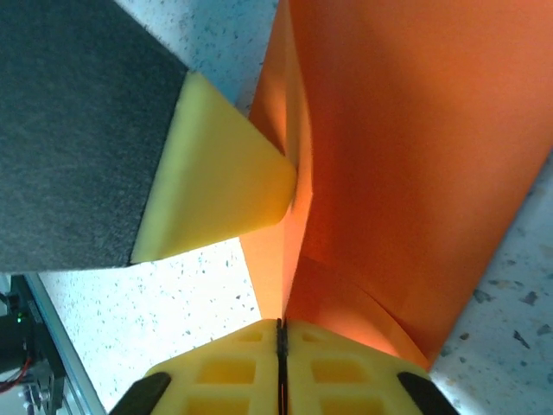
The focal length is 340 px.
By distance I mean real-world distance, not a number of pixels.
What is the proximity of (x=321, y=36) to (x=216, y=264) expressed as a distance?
0.103 meters

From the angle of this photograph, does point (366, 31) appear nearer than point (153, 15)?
Yes

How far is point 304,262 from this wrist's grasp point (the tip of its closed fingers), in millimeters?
30

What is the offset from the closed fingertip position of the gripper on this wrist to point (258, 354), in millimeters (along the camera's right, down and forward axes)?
(-5, -5, -23)

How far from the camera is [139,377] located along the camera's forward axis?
21.9 centimetres

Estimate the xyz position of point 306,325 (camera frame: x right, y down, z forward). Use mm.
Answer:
(7, 29, 84)

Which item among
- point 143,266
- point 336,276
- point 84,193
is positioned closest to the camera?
point 84,193

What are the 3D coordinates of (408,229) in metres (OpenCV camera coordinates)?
(0.036, 0.005, 0.093)

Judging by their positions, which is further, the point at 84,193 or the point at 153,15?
the point at 153,15

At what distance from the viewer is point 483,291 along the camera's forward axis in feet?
0.273

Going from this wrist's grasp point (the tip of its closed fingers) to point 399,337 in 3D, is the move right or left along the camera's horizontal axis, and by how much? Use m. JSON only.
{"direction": "right", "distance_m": 0.033}

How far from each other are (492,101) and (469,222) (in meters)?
0.029

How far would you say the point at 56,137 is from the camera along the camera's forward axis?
0.049m

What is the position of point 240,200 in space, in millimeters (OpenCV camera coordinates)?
(-8, -2, 72)

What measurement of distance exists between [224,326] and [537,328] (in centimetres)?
11.8

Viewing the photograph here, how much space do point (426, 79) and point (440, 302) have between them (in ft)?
0.191

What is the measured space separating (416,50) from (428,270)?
0.190ft

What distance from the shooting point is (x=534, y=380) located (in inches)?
3.03

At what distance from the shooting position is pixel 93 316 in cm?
27.1

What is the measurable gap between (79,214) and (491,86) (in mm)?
90

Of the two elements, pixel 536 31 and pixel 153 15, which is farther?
pixel 153 15

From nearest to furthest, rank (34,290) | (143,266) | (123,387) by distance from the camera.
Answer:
(143,266) < (123,387) < (34,290)

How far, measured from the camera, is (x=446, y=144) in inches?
3.35

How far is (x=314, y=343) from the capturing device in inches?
2.95

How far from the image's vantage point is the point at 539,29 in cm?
7.1

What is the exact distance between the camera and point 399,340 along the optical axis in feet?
0.316

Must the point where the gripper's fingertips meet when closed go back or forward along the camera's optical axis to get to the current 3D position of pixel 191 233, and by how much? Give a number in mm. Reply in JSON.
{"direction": "back", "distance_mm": 28}
